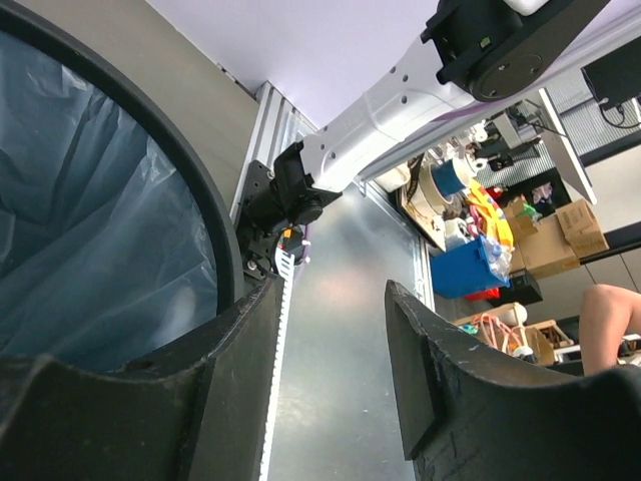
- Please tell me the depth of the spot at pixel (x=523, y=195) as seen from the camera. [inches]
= 166.8
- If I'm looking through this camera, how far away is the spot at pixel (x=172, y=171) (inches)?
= 7.5
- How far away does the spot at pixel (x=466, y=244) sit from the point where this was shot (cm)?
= 289.9
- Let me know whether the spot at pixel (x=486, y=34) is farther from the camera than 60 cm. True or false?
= false
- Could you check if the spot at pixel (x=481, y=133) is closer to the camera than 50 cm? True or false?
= false
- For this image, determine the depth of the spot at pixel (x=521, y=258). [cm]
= 392.6
